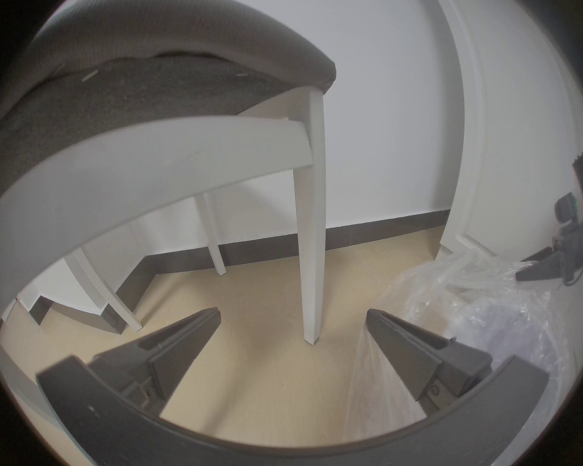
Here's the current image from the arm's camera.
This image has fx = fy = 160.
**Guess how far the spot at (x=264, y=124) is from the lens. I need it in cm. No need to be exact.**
It's roughly 9 centimeters from the lens.

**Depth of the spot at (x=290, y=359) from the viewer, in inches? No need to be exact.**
Looks like 11 inches.

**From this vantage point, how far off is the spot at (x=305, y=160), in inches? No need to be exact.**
Approximately 5 inches.

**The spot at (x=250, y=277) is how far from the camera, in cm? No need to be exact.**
Its depth is about 51 centimeters.

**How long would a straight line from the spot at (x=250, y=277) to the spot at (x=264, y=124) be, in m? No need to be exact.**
I get 0.48 meters.

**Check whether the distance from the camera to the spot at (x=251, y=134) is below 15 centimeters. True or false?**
True

